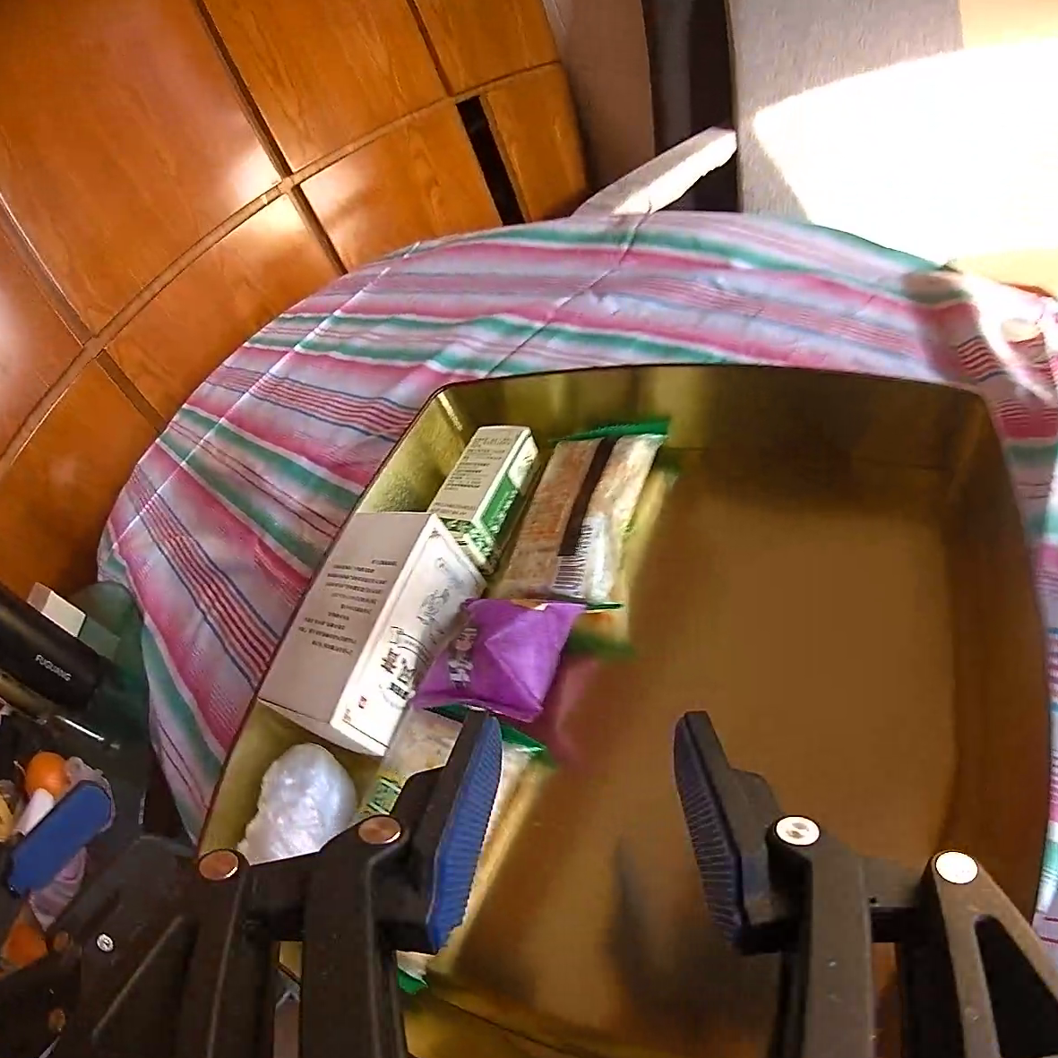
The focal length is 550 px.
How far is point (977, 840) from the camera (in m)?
0.14
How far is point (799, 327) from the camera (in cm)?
30.6
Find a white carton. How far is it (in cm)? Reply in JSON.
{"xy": [391, 586], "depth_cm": 20.2}
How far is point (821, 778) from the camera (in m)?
0.17
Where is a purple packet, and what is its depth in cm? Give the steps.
Position in the image: (501, 658)
Edges: (454, 635), (553, 678)
Span in pixels = sqrt((553 - 454)**2 + (678 - 635)**2) = 108 px
Real span ~ 3.9 cm
Distance = focal length * real span / span in pixels = 550 * 3.9 / 108 = 19.9 cm
